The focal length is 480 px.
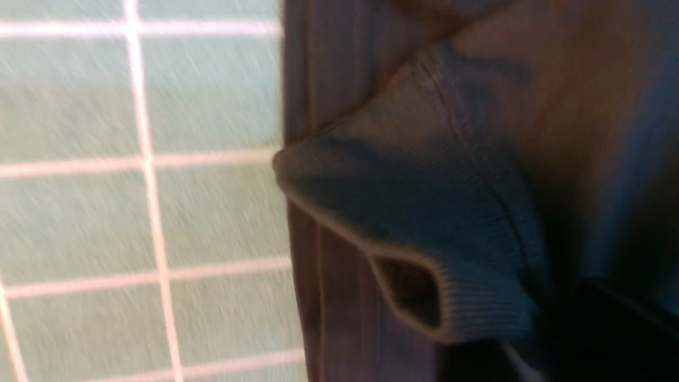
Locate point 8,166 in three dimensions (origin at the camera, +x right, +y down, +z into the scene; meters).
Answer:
(-0.094, -0.009, 0.135)

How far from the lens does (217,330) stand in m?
0.165

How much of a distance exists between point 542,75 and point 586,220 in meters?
0.044

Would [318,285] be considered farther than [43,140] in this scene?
Yes

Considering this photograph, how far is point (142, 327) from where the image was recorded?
0.520ft

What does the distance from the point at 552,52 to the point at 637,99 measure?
1.06 inches

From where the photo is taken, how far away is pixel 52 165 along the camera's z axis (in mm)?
138

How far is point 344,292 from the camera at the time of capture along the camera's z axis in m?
0.161

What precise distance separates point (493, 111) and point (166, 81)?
0.095 m

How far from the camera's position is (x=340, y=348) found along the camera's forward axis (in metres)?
0.167

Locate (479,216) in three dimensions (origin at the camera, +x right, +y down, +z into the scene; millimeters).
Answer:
(38, 5, 132)

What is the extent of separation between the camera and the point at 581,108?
13.8 centimetres

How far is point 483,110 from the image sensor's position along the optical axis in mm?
139

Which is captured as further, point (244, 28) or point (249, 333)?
point (249, 333)

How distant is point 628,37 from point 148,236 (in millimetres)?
152

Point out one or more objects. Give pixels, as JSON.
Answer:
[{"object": "ribbed cuff", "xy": [425, 223]}]

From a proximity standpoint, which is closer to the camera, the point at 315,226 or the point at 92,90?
the point at 92,90

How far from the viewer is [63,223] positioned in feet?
0.469
